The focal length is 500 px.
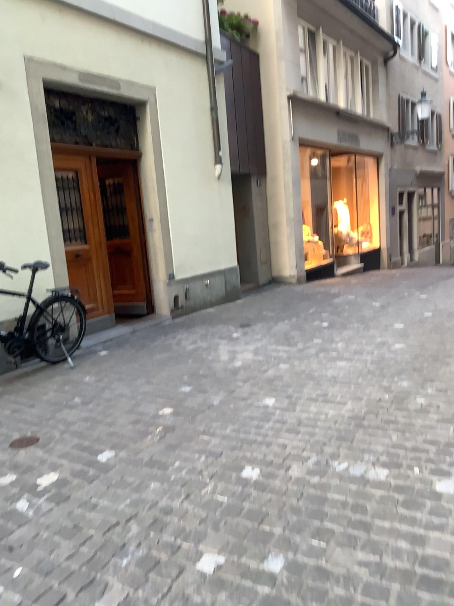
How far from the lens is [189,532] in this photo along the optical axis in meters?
2.19

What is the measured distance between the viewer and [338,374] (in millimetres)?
4145

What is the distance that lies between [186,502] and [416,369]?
92.5 inches

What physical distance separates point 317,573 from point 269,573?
0.57ft

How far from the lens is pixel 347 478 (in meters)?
2.49

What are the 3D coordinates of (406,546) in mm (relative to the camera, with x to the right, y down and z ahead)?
(700, 968, 1946)

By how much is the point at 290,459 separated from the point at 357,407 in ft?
2.73

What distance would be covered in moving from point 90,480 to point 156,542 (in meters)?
0.74

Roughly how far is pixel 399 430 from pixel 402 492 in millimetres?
668

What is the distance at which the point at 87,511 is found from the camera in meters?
2.44

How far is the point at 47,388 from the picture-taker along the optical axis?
14.0ft

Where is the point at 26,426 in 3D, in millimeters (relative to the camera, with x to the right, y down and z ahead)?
(-1400, 908, 3523)

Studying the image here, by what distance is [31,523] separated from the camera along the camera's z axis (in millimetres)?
2393

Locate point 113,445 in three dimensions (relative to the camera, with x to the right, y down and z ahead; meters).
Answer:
(-0.70, 0.93, 3.14)

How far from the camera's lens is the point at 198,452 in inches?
117

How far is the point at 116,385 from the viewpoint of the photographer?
4223 mm

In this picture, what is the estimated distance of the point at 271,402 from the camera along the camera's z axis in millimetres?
3639
